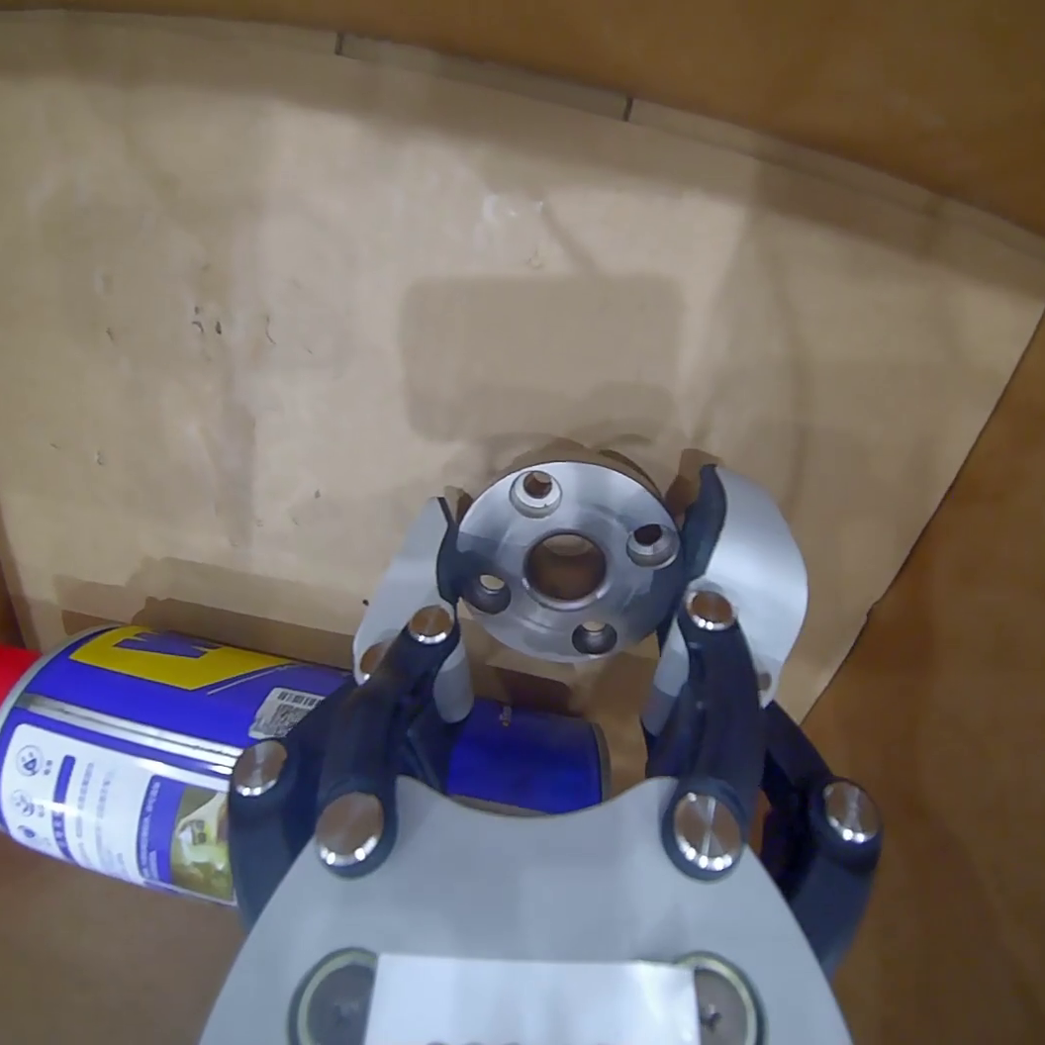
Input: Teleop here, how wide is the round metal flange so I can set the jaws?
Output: roughly 47 millimetres
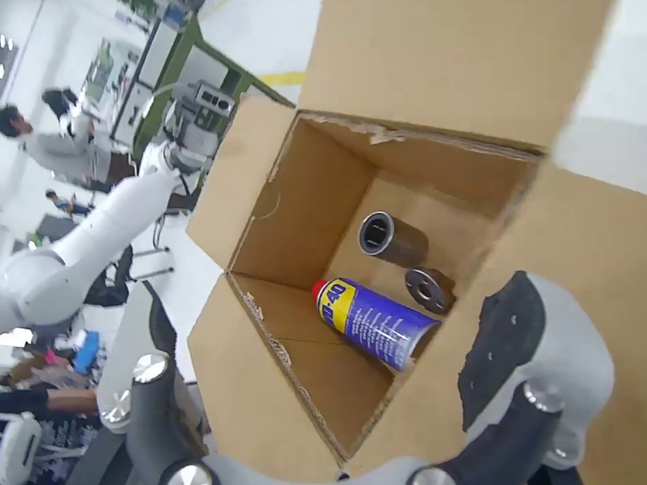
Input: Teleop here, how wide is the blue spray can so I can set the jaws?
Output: roughly 65 millimetres
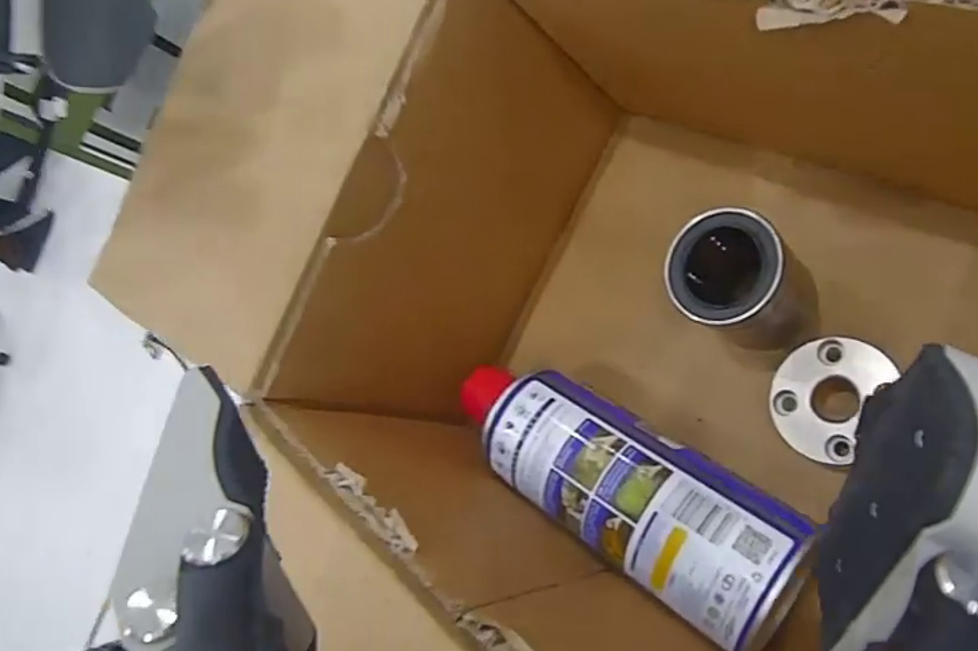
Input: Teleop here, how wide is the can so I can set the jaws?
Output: roughly 60 millimetres
